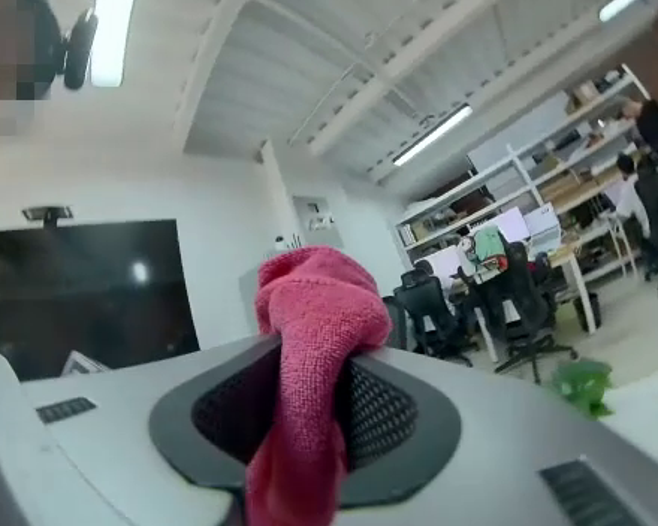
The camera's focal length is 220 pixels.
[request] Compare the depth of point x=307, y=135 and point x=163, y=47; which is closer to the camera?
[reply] point x=163, y=47
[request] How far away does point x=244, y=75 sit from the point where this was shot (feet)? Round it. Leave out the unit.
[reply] 5
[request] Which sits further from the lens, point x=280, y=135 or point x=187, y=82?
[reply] point x=280, y=135
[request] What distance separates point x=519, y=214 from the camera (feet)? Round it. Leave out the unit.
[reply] 6
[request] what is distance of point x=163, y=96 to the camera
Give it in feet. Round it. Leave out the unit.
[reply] 4
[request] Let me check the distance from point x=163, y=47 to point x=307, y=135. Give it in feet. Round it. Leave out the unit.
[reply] 6
